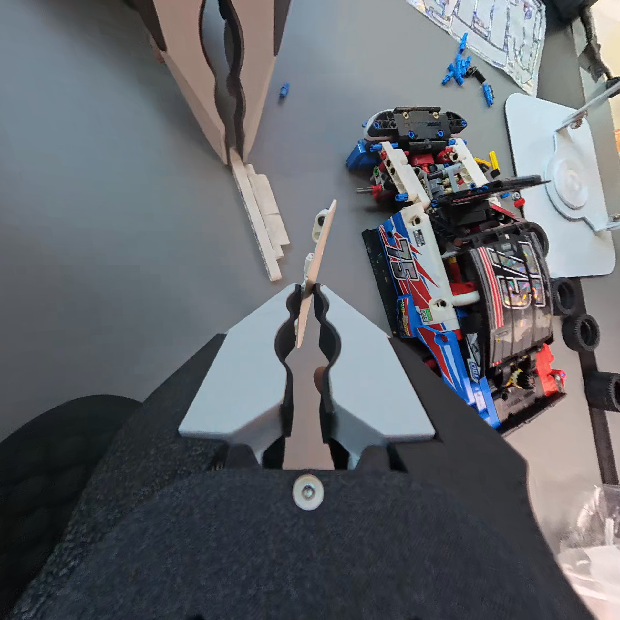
> pixel (384, 136) vs pixel (7, 341), which is further away
Pixel (384, 136).
> Can you tell how far pixel (485, 120) is from the camera (inches)?
~11.7in.
> What is the distance between pixel (609, 77) and pixel (453, 241), measured point to point (inches)?
~19.9in.
> How much is the distance from pixel (7, 341) to pixel (485, 120) (inches)?
~18.2in.
> So which is further, pixel (453, 241) or pixel (378, 38)?
Pixel (378, 38).
> Report the depth value at pixel (609, 77). In inches, please.
~15.4in.
